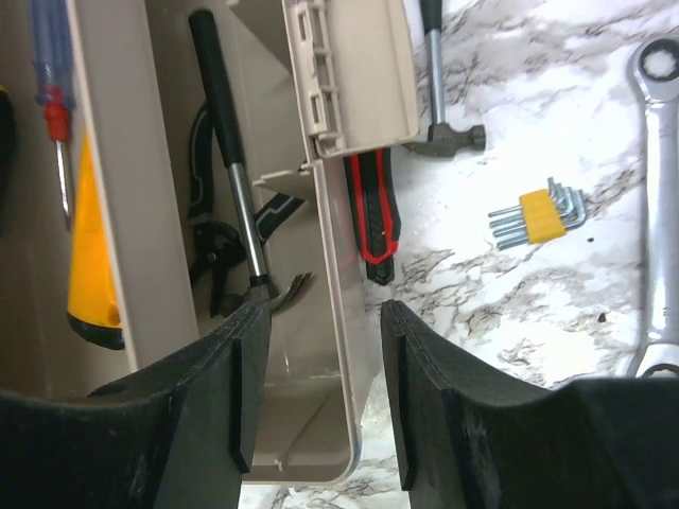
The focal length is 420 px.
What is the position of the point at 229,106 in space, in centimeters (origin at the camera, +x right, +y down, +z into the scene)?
(-8.8, -11.8, 32.5)

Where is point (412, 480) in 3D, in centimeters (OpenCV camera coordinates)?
(1.6, 5.2, 9.7)

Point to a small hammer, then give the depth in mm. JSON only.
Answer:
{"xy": [440, 100], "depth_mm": 294}

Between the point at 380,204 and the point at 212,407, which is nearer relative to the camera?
the point at 212,407

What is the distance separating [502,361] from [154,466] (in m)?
0.274

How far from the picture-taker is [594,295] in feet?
0.897

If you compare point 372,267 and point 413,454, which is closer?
point 413,454

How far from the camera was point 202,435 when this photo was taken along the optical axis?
0.077 metres

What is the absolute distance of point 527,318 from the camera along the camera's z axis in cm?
28.6

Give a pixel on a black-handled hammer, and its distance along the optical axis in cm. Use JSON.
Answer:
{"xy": [226, 150], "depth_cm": 32.5}

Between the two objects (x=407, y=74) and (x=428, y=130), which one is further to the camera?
(x=428, y=130)

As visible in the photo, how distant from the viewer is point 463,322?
0.979 ft

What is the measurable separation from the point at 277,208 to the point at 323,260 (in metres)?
0.053

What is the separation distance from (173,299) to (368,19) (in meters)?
0.176

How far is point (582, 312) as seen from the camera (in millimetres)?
276

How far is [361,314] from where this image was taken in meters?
0.292

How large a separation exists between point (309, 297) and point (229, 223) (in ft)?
0.294

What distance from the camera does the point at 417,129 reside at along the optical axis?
0.688 feet

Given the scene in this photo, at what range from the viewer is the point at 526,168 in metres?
0.282

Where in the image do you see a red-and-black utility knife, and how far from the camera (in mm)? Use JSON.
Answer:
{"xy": [371, 229], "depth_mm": 298}
